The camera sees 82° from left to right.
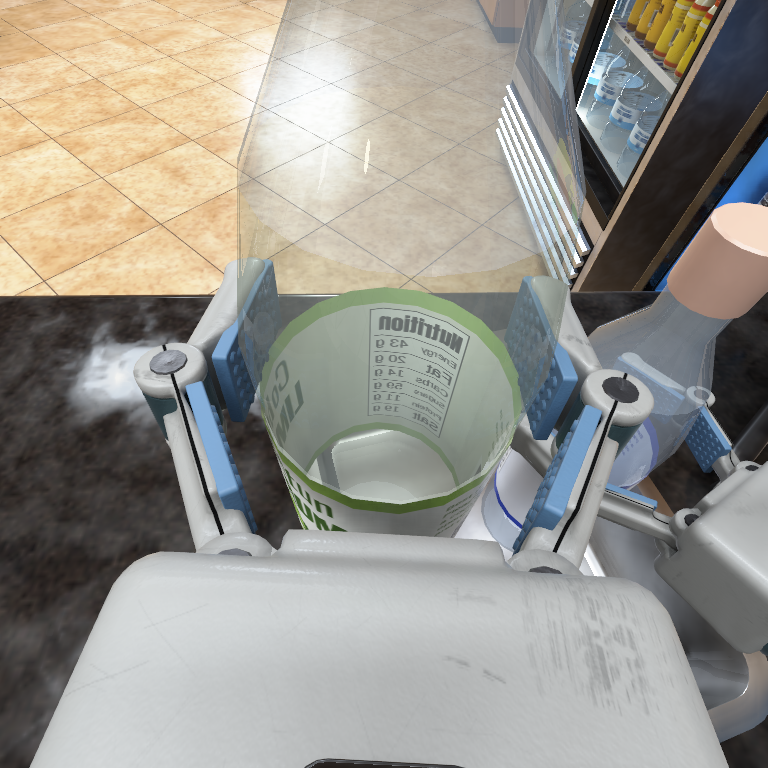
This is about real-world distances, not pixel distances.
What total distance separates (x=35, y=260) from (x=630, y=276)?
7.731 ft

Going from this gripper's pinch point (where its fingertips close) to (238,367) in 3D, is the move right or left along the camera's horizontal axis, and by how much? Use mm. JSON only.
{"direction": "left", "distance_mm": 39}

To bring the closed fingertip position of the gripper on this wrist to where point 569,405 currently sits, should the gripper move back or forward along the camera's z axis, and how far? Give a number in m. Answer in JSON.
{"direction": "back", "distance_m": 0.021}

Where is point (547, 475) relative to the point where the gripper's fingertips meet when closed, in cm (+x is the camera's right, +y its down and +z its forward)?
(3.2, 4.1, -3.9)

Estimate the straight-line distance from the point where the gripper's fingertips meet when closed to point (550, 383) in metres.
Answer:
0.051

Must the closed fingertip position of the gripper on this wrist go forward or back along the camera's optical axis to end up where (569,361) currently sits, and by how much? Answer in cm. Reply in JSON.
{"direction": "back", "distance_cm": 2.9}

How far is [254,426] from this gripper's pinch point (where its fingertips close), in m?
0.372

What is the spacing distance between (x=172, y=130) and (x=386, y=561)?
120.72 inches

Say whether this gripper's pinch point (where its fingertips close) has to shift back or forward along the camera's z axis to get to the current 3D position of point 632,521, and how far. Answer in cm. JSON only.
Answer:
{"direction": "forward", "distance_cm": 8.3}

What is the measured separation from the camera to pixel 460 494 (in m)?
0.117

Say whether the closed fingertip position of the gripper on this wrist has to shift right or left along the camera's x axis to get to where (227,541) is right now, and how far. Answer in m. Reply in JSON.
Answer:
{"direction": "left", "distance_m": 0.028}

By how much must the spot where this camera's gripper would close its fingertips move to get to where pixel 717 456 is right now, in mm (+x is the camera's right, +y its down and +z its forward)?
(176, 60, 103)

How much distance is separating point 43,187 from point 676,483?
109.57 inches

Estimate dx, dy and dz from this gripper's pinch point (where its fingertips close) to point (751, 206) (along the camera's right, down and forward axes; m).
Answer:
(0.131, -0.044, 0.027)

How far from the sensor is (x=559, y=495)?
80 millimetres

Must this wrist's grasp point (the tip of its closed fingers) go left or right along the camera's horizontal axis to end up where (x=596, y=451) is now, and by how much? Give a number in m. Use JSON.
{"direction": "right", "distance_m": 0.039}

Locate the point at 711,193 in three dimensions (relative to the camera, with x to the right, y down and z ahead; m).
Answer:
(0.777, -0.452, 1.045)

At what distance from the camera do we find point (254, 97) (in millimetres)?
2745

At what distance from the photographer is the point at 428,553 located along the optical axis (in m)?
0.062

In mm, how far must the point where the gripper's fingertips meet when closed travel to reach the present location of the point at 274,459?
351
